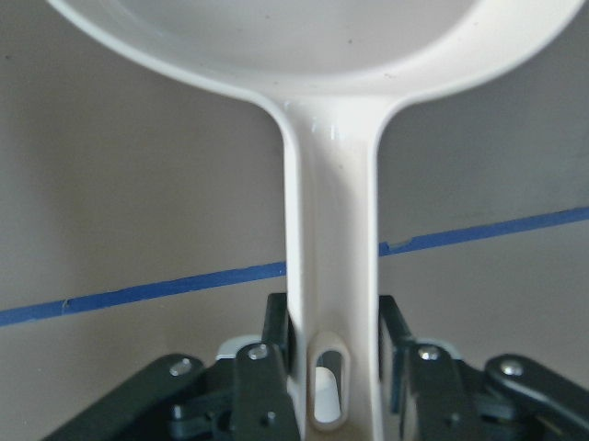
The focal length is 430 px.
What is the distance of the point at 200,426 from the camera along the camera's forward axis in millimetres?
101

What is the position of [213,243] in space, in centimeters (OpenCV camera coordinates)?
(-4.8, 1.4, 24.0)

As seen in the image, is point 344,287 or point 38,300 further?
point 38,300

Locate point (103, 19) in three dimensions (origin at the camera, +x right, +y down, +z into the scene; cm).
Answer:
(-7.4, -7.6, 16.1)

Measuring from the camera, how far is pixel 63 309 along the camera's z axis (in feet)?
0.763

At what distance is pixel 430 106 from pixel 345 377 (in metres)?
0.167

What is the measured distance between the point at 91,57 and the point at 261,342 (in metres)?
0.166

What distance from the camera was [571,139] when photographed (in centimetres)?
27.1

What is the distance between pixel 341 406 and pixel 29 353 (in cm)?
18.8

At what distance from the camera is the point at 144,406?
0.293ft

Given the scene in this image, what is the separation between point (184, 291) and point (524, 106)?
230mm

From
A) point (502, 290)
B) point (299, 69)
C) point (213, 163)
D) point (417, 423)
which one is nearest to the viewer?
point (417, 423)

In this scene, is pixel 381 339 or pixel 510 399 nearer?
pixel 510 399

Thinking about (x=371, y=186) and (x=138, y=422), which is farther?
(x=371, y=186)

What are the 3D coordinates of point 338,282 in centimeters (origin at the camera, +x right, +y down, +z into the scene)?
(1.4, 2.2, 14.9)

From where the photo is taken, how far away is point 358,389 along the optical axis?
144 mm

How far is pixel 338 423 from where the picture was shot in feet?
0.476

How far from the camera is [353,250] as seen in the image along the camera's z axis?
0.484 ft

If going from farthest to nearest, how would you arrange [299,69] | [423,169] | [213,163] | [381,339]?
[423,169], [213,163], [299,69], [381,339]

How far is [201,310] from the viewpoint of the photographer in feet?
0.819

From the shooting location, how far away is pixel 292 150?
140mm

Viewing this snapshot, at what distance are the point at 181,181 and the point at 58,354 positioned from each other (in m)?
0.122

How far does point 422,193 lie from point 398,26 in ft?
0.326
